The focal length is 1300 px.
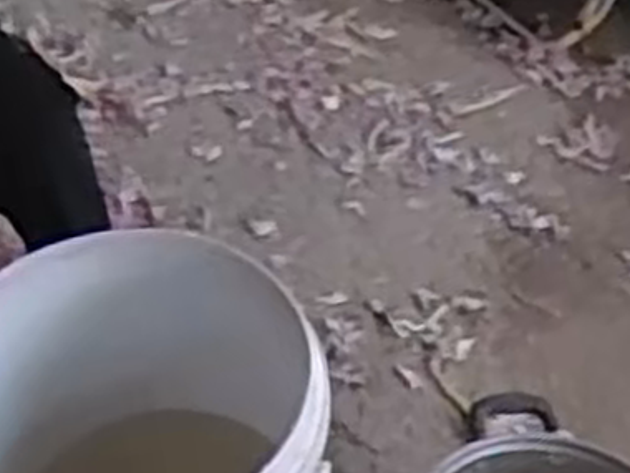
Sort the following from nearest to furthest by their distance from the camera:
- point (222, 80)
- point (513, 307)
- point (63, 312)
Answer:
point (63, 312) → point (513, 307) → point (222, 80)

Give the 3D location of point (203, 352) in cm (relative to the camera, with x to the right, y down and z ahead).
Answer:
(-10.9, 11.4, 127.5)

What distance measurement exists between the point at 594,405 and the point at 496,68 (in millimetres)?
927

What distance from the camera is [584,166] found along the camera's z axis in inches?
87.53

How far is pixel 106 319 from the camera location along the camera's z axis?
4.099 ft

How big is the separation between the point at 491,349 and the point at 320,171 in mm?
470

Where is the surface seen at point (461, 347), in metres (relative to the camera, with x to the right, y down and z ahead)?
(0.200, 0.151, 1.764)

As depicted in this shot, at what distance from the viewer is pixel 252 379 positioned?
128.0 centimetres

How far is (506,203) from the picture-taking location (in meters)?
2.094

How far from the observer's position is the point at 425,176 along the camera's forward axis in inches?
83.82

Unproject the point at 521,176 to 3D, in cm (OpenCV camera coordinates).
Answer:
(34.3, -9.8, 216.7)

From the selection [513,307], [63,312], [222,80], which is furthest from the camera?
[222,80]

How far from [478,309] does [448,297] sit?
4.8cm

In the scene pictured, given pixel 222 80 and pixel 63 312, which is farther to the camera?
pixel 222 80

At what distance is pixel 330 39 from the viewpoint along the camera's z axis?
248.0 cm

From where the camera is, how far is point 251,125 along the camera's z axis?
2.183 metres

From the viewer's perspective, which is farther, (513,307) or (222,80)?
(222,80)

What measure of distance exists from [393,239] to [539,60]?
733mm

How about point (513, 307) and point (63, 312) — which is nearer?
point (63, 312)

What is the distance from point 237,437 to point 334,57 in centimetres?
114.9

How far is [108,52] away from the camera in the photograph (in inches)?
89.13

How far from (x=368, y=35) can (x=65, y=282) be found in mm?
1421

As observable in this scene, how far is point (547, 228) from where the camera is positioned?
2.056 metres
